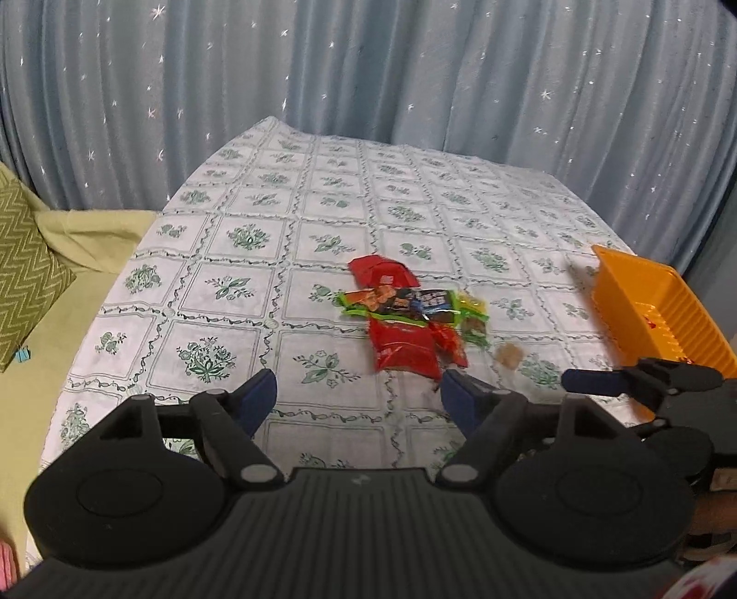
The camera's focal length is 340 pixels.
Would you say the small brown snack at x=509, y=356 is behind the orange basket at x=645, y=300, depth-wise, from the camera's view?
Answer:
No
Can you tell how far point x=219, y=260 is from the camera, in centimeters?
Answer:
Approx. 35.1 centimeters
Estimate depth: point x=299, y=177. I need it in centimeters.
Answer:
Approx. 52.5 centimeters
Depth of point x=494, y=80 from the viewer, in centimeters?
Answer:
Approx. 69.9 centimeters
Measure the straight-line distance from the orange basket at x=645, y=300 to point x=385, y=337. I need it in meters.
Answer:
Approx. 0.449 meters
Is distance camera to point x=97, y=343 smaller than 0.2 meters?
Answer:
No
